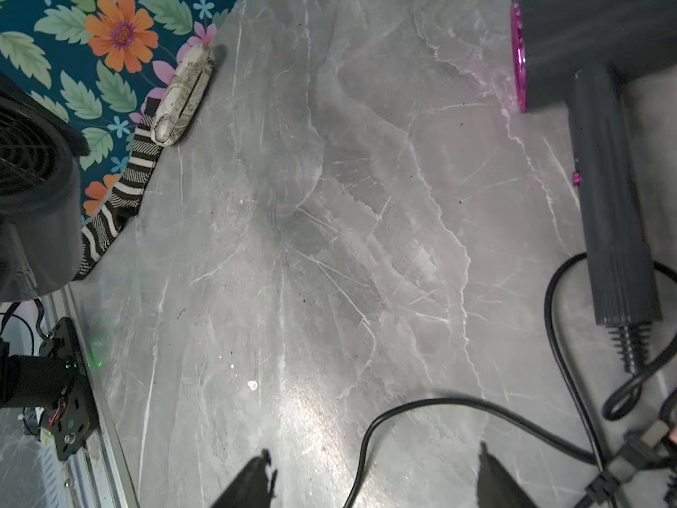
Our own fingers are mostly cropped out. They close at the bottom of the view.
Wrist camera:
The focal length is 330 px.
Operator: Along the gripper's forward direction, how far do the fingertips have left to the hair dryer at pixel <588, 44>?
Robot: 19.2 cm.
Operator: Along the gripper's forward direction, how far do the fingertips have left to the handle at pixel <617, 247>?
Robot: 13.2 cm.
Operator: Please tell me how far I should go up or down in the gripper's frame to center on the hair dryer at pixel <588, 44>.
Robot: 12.2 cm up.
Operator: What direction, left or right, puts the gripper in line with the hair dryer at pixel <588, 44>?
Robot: Right.
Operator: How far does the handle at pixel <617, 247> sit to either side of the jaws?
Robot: 15.6 cm to the right.
